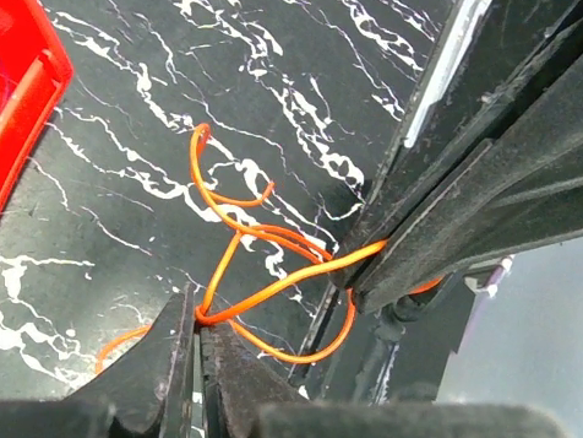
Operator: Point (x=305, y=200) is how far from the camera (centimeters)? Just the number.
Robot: 42.2
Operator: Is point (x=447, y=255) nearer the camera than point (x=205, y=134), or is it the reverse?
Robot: point (x=447, y=255)
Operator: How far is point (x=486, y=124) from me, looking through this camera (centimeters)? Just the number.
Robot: 11.5
